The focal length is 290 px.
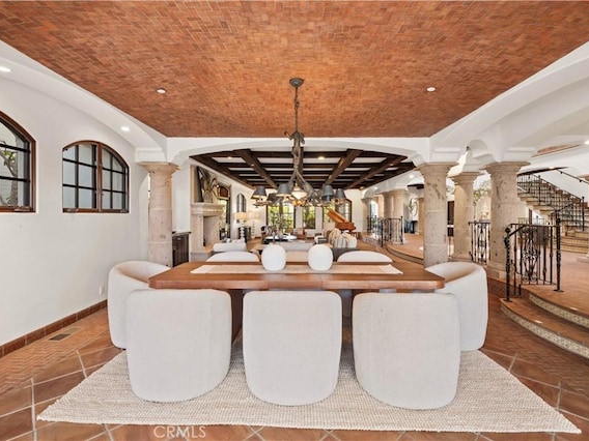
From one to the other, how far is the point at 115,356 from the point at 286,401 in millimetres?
1835

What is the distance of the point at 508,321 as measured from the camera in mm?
3762

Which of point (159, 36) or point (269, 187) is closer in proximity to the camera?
point (159, 36)

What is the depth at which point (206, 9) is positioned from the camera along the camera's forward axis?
1878 millimetres

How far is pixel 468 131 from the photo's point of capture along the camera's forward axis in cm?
415

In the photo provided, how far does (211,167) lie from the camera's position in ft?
27.8

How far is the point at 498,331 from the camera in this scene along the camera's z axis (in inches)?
135

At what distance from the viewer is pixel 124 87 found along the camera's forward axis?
300 cm

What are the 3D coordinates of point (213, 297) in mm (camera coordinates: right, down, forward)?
(-570, 541, 2067)

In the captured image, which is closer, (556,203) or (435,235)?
(435,235)

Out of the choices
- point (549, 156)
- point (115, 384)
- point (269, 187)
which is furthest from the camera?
point (269, 187)

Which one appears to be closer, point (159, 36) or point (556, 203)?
point (159, 36)

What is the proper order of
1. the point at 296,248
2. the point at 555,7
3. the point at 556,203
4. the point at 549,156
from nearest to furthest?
the point at 555,7, the point at 296,248, the point at 549,156, the point at 556,203

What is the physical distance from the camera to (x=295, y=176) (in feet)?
12.6

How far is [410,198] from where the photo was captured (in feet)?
58.4

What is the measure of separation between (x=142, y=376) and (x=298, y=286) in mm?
1263

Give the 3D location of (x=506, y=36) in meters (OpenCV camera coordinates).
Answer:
(1.54, -1.34, 2.13)

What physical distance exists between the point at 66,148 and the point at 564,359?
5976mm

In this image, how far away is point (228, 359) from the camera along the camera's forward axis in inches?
88.3

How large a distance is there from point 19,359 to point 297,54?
3.77 meters

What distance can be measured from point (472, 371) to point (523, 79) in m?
2.75

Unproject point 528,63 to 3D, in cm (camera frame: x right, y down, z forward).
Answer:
(201, -135, 252)

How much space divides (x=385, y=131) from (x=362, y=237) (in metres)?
8.40
